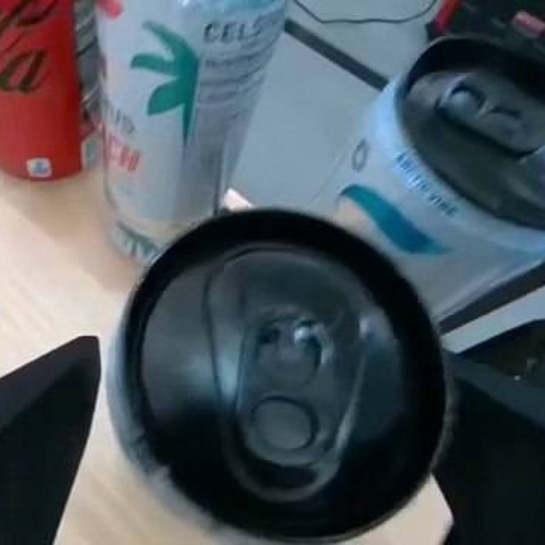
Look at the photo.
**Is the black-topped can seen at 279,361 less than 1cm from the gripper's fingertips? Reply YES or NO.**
NO

